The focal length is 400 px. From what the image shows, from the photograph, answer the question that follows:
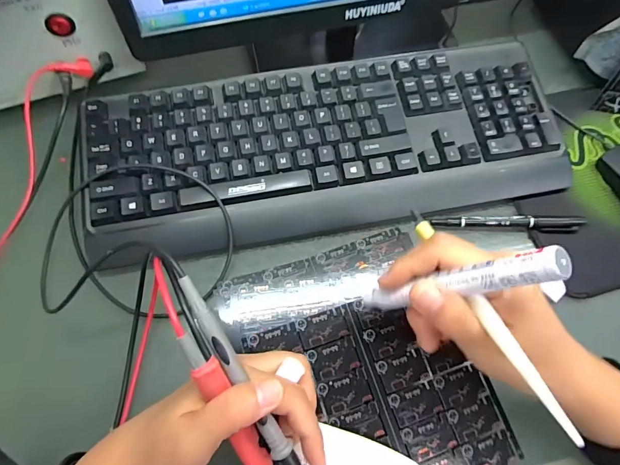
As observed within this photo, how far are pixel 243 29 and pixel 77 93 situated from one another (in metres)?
0.178

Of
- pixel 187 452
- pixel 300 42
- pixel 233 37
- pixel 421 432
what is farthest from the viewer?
pixel 300 42

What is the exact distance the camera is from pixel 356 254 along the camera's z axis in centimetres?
33.7

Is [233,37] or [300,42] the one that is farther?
[300,42]

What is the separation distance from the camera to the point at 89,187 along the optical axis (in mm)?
330

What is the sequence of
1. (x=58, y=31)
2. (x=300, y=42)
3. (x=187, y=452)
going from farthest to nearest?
(x=300, y=42), (x=58, y=31), (x=187, y=452)

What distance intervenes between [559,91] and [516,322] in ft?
1.220

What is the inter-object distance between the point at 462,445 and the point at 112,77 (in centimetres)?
44.3

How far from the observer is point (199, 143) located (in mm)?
346

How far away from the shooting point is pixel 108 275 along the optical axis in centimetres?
33.9

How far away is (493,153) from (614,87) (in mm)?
163

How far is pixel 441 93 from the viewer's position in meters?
0.376

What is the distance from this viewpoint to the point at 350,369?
0.290 metres

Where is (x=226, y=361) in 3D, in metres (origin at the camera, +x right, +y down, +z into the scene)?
(-0.045, 0.069, 0.211)

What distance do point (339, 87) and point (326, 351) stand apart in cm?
23.8

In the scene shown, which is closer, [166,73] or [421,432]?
[421,432]

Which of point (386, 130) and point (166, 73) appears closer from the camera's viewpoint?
point (386, 130)

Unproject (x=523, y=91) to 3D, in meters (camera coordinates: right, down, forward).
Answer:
(0.210, -0.138, 0.391)

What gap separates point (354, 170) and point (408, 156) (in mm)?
52

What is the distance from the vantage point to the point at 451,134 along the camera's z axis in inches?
14.43

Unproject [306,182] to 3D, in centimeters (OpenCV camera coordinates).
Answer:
(-0.3, -4.3, 34.2)

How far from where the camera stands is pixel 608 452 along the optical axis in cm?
23.7

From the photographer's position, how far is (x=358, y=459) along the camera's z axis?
25.8cm
